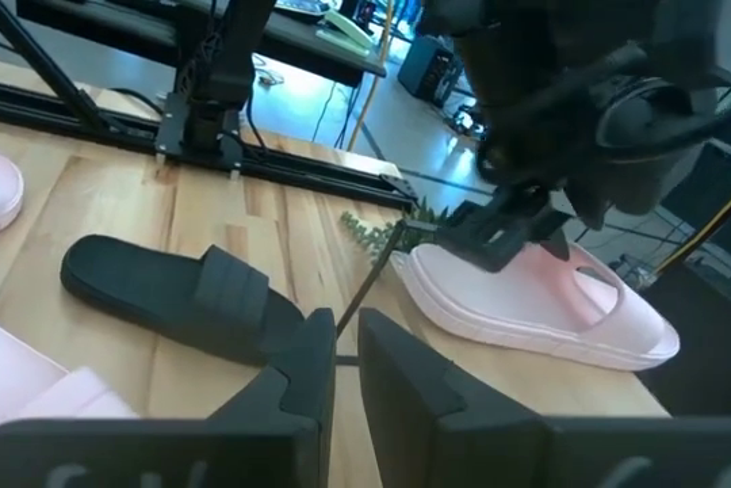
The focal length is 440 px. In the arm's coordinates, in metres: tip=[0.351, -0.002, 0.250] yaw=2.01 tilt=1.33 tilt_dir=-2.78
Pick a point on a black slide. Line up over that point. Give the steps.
Black slide: pixel (202, 300)
Going straight down, the gripper lands: below the picture
Error right in the picture ≈ -0.048 m
Error up in the picture ≈ 0.206 m
Picture right, in the arm's axes = (cos(yaw), sin(yaw)) = (cos(2.01), sin(2.01)) = (-0.425, 0.905)
Picture up, in the arm's axes = (-sin(yaw), cos(yaw)) = (-0.905, -0.425)
Move = error right × picture right + error up × picture up = -0.048 × (-0.425, 0.905) + 0.206 × (-0.905, -0.425) = (-0.166, -0.131) m
Goal = tip + move = (0.351, -0.002) + (-0.166, -0.131) = (0.185, -0.133) m
Length of the move = √((-0.166)² + (-0.131)²) = 0.211 m
Already lined up (within 0.02 m)? 0.211 ≥ 0.02, so no
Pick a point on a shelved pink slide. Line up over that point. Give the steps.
Shelved pink slide: pixel (536, 307)
Going straight down, the gripper lands: below the picture
Error right in the picture ≈ 0.202 m
Error up in the picture ≈ 0.170 m
Picture right, in the arm's axes = (cos(yaw), sin(yaw)) = (cos(2.01), sin(2.01)) = (-0.425, 0.905)
Picture up, in the arm's axes = (-sin(yaw), cos(yaw)) = (-0.905, -0.425)
Move = error right × picture right + error up × picture up = 0.202 × (-0.425, 0.905) + 0.170 × (-0.905, -0.425) = (-0.240, 0.111) m
Goal = tip + move = (0.351, -0.002) + (-0.240, 0.111) = (0.111, 0.109) m
Length of the move = √((-0.240)² + 0.111²) = 0.264 m
Already lined up (within 0.02 m)? 0.264 ≥ 0.02, so no
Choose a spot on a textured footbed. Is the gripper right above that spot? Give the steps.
Textured footbed: pixel (137, 282)
Going straight down, the gripper lands: below the picture
Error right in the picture ≈ -0.113 m
Error up in the picture ≈ 0.235 m
Picture right, in the arm's axes = (cos(yaw), sin(yaw)) = (cos(2.01), sin(2.01)) = (-0.425, 0.905)
Picture up, in the arm's axes = (-sin(yaw), cos(yaw)) = (-0.905, -0.425)
Move = error right × picture right + error up × picture up = -0.113 × (-0.425, 0.905) + 0.235 × (-0.905, -0.425) = (-0.165, -0.202) m
Goal = tip + move = (0.351, -0.002) + (-0.165, -0.202) = (0.186, -0.204) m
Length of the move = √((-0.165)² + (-0.202)²) = 0.261 m
Lined up (within 0.02 m)? 0.261 ≥ 0.02, so no
